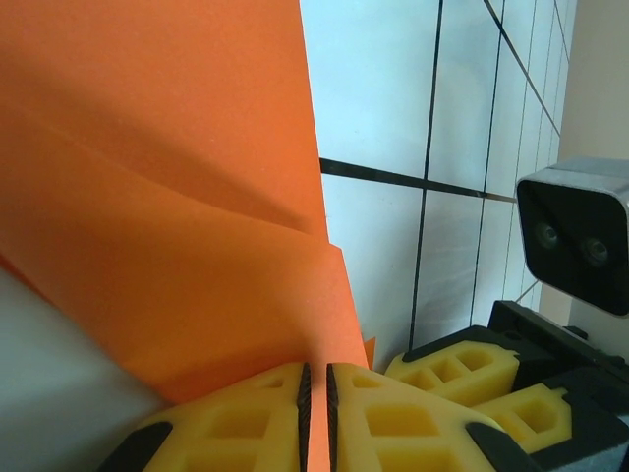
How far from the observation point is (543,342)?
145 mm

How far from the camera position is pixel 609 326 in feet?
0.462

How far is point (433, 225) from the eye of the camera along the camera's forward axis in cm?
17.7

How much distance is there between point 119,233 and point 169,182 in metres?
0.012

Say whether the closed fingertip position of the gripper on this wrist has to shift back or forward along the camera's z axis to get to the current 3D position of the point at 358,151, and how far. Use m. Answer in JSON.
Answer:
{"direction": "forward", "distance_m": 0.024}

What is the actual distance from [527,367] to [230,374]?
0.107m

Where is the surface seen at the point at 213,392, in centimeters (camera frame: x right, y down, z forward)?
(-1.9, 3.0, 7.5)

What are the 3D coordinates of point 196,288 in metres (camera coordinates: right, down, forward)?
(-0.022, 0.009, 0.073)

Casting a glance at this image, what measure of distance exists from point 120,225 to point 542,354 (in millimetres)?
145

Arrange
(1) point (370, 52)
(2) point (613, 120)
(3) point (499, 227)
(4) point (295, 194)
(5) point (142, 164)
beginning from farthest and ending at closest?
(2) point (613, 120)
(3) point (499, 227)
(1) point (370, 52)
(4) point (295, 194)
(5) point (142, 164)

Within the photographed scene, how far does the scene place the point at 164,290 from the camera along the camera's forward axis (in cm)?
6.8

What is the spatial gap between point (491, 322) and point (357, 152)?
103 millimetres

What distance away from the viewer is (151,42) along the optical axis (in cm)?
6.2

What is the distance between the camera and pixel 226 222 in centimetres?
7.6

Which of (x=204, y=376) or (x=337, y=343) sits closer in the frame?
(x=204, y=376)

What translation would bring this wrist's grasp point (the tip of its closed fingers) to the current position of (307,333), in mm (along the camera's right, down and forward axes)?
(-3, -11, 2)

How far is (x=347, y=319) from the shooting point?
113 millimetres

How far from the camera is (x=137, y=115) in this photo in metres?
0.061

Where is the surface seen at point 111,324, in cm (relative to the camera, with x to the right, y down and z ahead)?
(-3.2, 1.4, 6.2)

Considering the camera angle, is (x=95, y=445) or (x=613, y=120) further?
(x=613, y=120)

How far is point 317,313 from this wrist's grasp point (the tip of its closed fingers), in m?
0.016

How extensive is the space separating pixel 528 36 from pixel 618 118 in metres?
0.382

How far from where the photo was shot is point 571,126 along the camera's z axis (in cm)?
58.7

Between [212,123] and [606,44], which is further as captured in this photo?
[606,44]

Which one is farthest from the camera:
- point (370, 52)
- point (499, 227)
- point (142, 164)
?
point (499, 227)

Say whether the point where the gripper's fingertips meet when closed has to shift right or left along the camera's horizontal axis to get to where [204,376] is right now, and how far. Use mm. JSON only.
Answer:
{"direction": "left", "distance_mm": 23}
